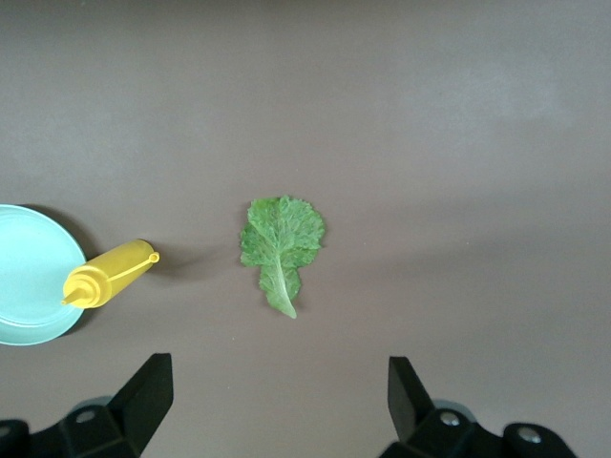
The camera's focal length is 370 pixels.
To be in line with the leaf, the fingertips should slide 23 millimetres left.
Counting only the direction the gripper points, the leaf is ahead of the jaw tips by 354 millimetres.
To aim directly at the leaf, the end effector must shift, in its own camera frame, up.
